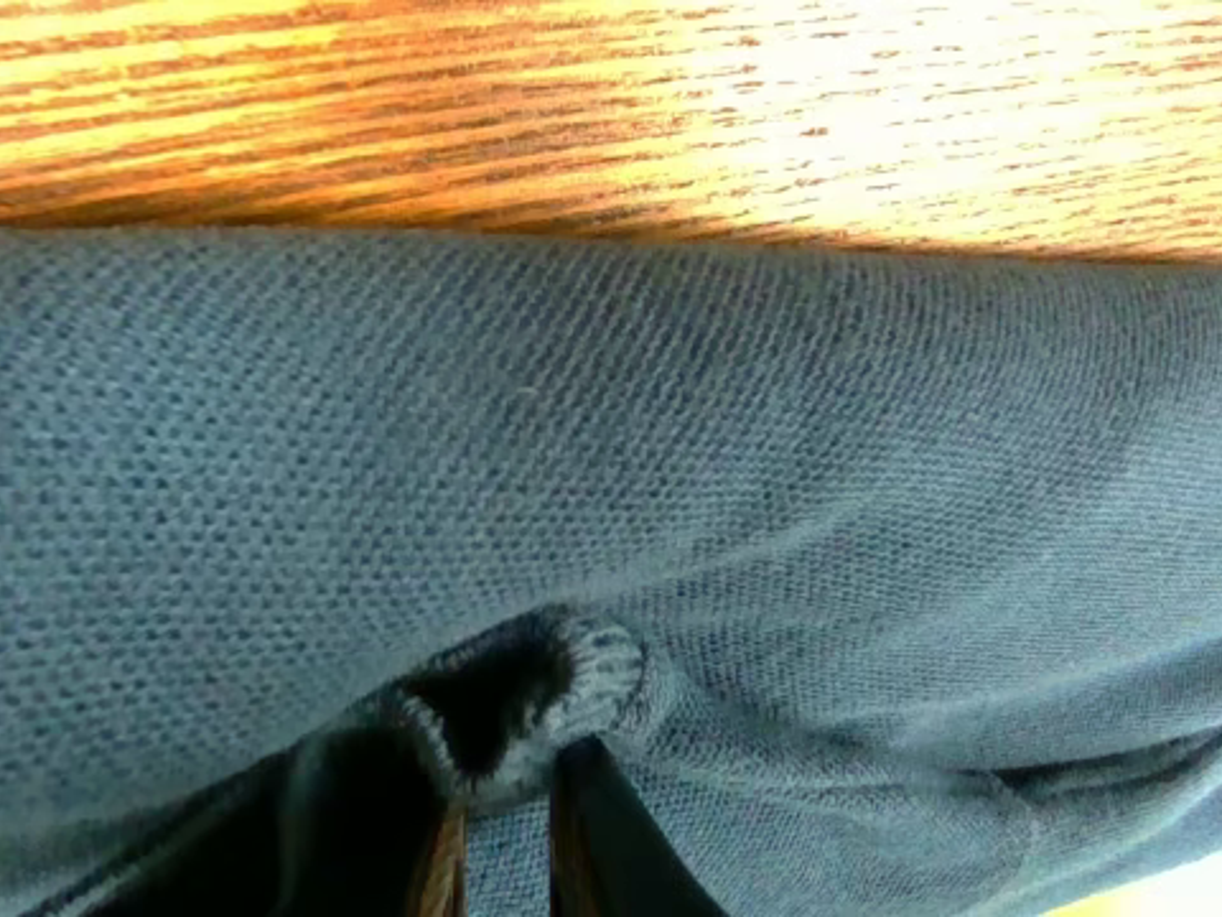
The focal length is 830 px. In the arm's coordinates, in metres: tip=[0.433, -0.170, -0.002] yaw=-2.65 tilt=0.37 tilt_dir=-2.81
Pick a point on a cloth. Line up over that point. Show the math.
Cloth: pixel (133, 480)
Going straight down, the gripper lands at: (503, 753)
Error right in the image ≈ -0.031 m
Error up in the image ≈ 0.045 m
Image right, in the arm's axes = (cos(yaw), sin(yaw)) = (cos(-2.65), sin(-2.65)) = (-0.882, -0.472)
Image up, in the arm's axes = (-sin(yaw), cos(yaw)) = (0.472, -0.882)
Move = error right × image right + error up × image up = -0.031 × (-0.882, -0.472) + 0.045 × (0.472, -0.882) = (0.049, -0.025) m
New position = tip + move = (0.433, -0.170) + (0.049, -0.025) = (0.482, -0.195) m
Distance to move = √(0.049² + (-0.025)²) = 0.055 m
Lined up already (within 0.02 m)? 0.055 ≥ 0.02, so no
